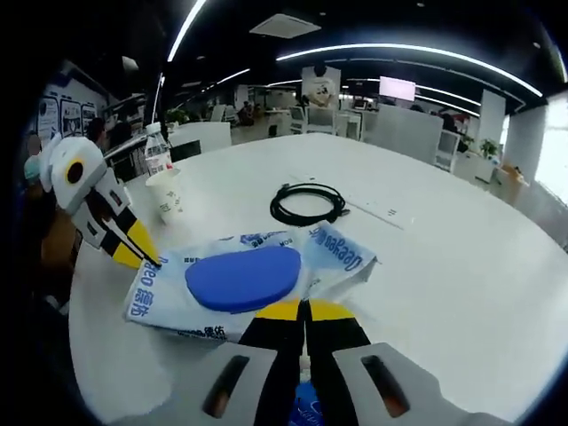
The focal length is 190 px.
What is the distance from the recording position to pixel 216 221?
0.963 ft

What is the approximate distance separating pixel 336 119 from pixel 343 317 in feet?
9.52

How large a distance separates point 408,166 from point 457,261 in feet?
1.58

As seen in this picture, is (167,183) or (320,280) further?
(167,183)

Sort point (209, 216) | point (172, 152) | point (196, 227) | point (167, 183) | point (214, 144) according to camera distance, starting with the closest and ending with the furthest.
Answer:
1. point (167, 183)
2. point (196, 227)
3. point (209, 216)
4. point (172, 152)
5. point (214, 144)

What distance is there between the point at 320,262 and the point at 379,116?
1252 millimetres

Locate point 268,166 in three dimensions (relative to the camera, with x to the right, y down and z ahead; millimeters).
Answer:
(-92, -142, 515)

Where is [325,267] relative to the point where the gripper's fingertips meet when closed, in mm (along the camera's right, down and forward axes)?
(9, -13, 25)

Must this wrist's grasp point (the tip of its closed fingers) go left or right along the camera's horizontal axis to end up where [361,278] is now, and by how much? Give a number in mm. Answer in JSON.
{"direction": "right", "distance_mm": 37}

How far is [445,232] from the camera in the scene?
27.9cm

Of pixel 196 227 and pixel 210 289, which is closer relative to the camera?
pixel 210 289

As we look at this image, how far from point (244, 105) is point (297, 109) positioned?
113.95 inches

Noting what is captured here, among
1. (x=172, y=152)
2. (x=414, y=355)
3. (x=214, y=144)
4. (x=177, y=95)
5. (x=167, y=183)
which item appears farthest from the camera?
(x=177, y=95)

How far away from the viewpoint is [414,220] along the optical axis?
309mm

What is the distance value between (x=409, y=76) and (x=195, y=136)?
5065 mm

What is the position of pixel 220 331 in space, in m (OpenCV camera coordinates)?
(-0.056, 0.080, 0.105)

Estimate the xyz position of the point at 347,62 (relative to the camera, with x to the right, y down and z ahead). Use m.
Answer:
(1.234, -4.118, 3.676)

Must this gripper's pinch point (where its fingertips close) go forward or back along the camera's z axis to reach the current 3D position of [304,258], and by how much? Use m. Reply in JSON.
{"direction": "forward", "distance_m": 0.041}

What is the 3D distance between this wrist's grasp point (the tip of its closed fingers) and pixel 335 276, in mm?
22

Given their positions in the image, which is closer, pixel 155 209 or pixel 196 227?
pixel 196 227

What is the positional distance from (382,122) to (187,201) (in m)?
1.21

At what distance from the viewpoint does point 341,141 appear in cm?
86.0

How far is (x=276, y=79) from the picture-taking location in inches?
171.16

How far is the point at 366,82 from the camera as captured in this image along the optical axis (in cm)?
269.2

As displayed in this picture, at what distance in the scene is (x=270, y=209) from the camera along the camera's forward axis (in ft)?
1.06

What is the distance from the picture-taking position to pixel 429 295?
17.5cm

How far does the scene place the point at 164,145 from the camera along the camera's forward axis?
0.27 m
